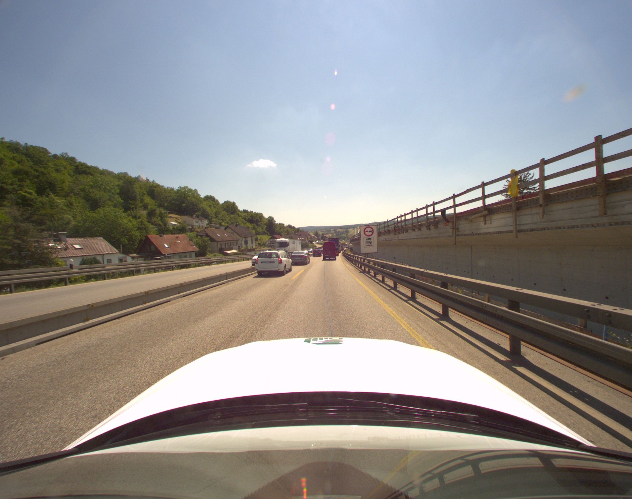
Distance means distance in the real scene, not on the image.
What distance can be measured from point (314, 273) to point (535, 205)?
1103 centimetres

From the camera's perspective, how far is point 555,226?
7466 mm

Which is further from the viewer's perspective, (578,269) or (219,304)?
(578,269)

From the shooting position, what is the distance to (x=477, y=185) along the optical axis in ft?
35.5

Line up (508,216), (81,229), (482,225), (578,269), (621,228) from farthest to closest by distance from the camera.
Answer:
(81,229)
(482,225)
(508,216)
(578,269)
(621,228)

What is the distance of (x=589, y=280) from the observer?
7.52 meters

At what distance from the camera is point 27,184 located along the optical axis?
59.3 meters

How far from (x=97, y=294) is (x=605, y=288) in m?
17.0

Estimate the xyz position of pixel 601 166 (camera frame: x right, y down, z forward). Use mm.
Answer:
(7213, -2073, 6071)

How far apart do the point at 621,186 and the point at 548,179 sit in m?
1.80

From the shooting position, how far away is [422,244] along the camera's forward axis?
19516 mm

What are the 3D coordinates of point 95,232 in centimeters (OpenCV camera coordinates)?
(-5080, -352, 5338)

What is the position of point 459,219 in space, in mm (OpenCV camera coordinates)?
(7429, -1509, 12597)

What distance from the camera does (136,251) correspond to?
5534 centimetres

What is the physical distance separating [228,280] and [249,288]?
263cm

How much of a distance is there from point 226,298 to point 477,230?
1133cm

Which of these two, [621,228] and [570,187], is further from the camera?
[570,187]

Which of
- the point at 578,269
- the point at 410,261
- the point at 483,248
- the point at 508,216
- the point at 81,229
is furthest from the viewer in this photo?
the point at 81,229

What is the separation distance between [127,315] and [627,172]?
12.4 metres

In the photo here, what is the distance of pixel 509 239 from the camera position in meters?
9.93

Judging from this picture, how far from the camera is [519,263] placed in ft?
33.3

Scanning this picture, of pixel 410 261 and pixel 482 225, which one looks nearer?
pixel 482 225

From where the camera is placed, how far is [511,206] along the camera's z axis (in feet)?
29.5
